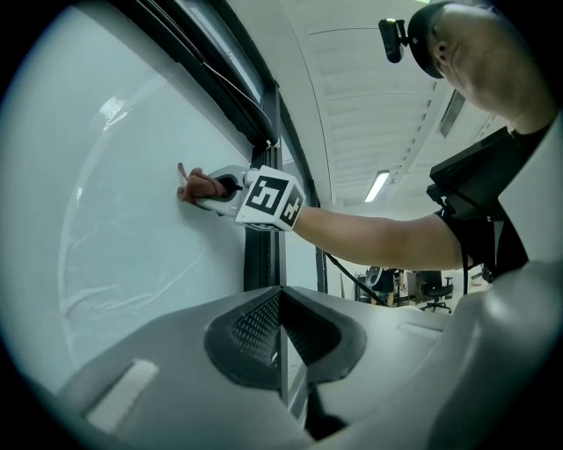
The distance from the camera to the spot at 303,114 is 120.3 centimeters.
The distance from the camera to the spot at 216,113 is 32.8 centimeters.
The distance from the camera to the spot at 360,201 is 348.7 centimeters.
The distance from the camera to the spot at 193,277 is 23.0 centimeters.
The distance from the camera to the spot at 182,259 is 21.7 centimeters.
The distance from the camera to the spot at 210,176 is 23.6 centimeters.
